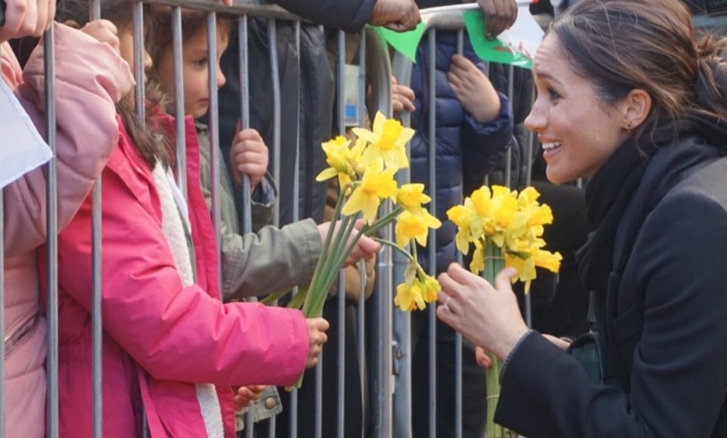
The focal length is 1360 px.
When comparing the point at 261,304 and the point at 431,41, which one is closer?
the point at 261,304

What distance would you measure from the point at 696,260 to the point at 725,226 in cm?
9

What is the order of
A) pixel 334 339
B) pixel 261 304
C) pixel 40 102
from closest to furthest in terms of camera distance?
pixel 40 102 → pixel 261 304 → pixel 334 339

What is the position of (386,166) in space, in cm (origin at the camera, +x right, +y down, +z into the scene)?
(5, -11, 289)

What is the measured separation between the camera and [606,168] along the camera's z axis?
2.78 meters

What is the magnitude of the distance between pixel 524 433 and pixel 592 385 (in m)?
0.17

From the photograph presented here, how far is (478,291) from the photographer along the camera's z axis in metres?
2.85

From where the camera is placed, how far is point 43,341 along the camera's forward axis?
2507mm

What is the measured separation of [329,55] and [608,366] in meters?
1.22

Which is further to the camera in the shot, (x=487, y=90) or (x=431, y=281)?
(x=487, y=90)

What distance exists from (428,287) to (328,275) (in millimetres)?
226

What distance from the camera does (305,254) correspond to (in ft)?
10.2

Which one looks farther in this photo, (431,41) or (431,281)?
(431,41)

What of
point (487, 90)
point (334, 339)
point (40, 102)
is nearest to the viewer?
point (40, 102)

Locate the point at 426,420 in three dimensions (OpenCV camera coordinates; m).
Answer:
(0.19, 0.61, 4.12)

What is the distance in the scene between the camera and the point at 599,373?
2.79m

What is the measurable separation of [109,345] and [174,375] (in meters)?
0.15

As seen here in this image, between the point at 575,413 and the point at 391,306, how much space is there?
1.22 m

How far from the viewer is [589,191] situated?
2833mm

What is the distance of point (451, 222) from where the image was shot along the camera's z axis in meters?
4.17

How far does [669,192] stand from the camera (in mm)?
2619

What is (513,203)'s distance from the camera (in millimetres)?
2906

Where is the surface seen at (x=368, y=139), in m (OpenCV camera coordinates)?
(0.01, -0.16, 2.80)
